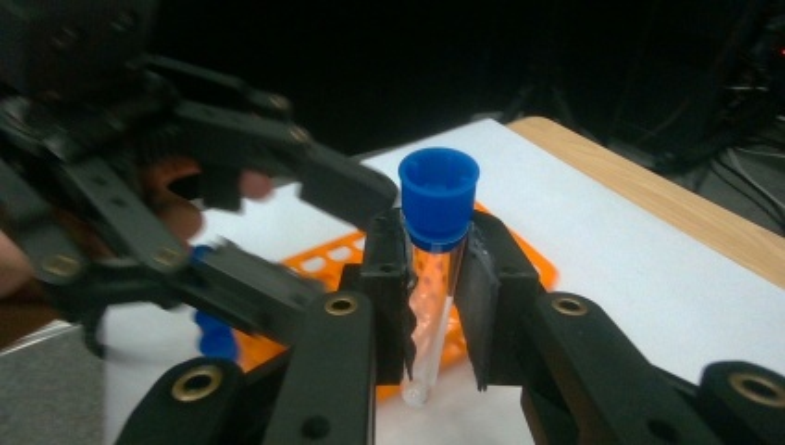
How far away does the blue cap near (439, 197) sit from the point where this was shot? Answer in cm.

About 6.6 centimetres

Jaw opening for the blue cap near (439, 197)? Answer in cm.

About 1.2 centimetres

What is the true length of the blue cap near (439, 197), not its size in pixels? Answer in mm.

About 20 millimetres

